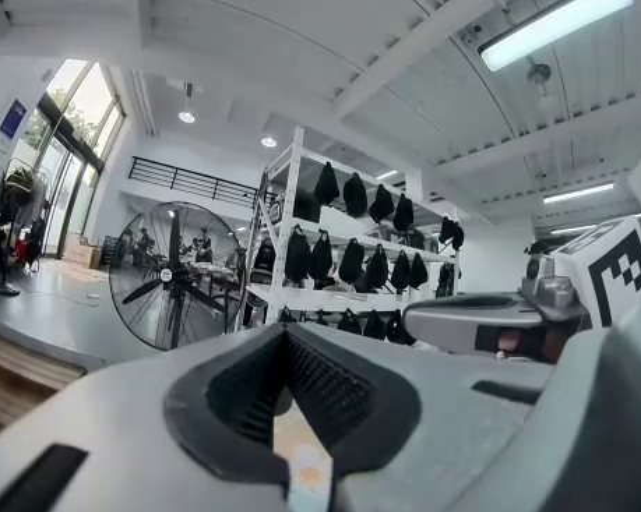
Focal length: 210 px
[request] How far off is point (474, 162) from whoever took this picture?
[reply] 8.2 ft
[request] How far off is point (341, 302) from whoever took this picture?
[reply] 4.2 ft
[request] How far off is point (429, 180) from whoever took this picture?
[reply] 9.4 ft
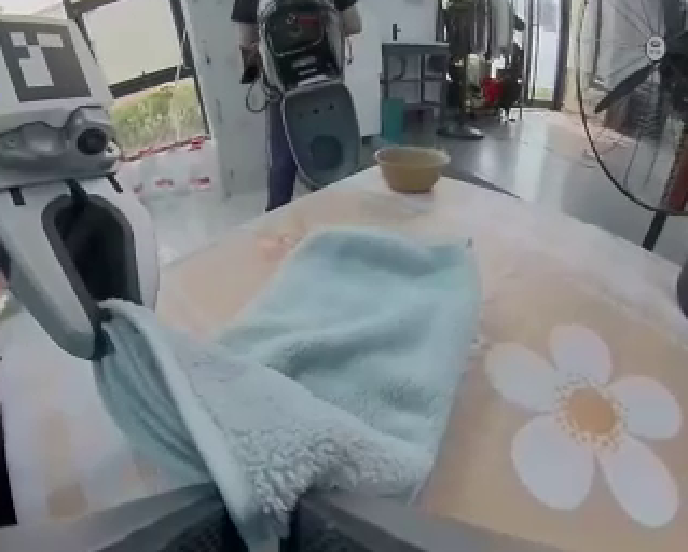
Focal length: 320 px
[request] How far off is point (372, 74) from whoever took this picture?
[reply] 8.7 ft
[request] How far off is point (59, 395) from whoever took this picture?
[reply] 0.7 ft
[request] How far off is point (503, 423) from whoever took this picture?
[reply] 0.7 ft
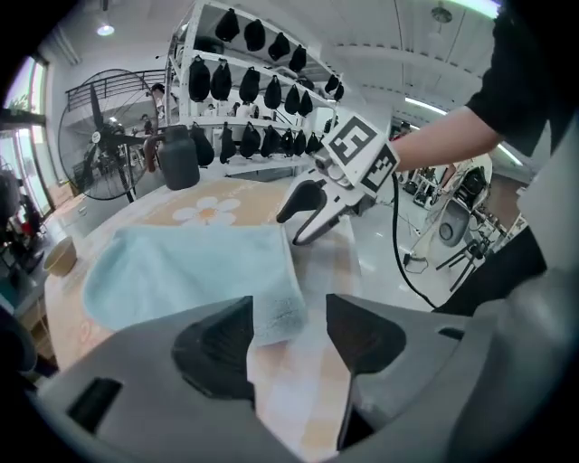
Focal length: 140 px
[request] How far off is point (195, 164) from whoever took this picture?
[reply] 1.4 ft
[request] How far off is point (259, 126) from whoever took this picture?
[reply] 3.1 ft
[request] How far off is point (171, 186) from whoever took this picture?
[reply] 1.2 ft
